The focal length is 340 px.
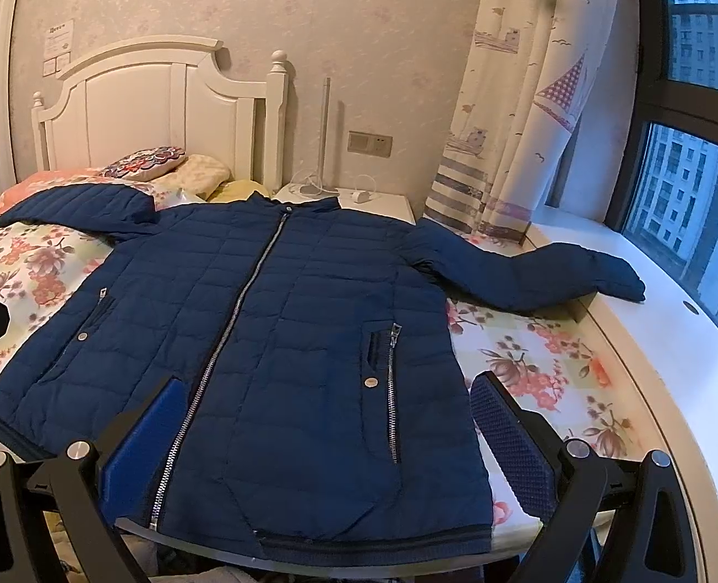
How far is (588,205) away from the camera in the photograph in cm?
83.1

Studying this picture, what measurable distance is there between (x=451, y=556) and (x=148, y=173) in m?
1.23

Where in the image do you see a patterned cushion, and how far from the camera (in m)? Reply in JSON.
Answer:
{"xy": [142, 164], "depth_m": 0.927}

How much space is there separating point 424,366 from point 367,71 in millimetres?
1198

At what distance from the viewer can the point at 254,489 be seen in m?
0.18

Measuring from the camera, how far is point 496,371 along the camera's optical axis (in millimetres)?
370

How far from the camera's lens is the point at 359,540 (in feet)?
0.54

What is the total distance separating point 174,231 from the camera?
0.49 m

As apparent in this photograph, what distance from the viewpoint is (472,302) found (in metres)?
0.48

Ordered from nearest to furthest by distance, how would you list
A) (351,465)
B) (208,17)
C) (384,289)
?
1. (351,465)
2. (384,289)
3. (208,17)

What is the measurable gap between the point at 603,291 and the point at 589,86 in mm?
420

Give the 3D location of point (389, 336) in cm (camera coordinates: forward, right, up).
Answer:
(34.0, 3.1, -4.5)

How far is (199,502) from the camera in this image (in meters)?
0.17

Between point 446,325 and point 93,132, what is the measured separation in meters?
1.72

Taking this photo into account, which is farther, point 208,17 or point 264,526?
point 208,17

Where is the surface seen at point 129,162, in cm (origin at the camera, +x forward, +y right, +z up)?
(94.7, -82.7, 47.0)

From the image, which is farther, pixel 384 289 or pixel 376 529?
pixel 384 289

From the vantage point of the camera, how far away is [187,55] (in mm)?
972

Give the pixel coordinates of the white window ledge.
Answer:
[684, 359]
